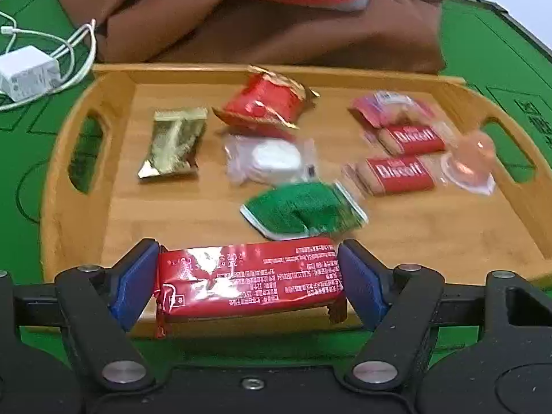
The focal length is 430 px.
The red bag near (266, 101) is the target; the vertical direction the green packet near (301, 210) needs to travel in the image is up.
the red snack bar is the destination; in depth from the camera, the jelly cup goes closer
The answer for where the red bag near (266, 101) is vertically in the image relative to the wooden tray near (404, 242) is up.
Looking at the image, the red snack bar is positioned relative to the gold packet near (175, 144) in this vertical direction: down.
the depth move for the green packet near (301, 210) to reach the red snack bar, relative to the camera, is closer
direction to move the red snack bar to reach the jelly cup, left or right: right
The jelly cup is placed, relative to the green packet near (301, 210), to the right in this shot.
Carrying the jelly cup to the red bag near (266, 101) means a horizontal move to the left in the frame.
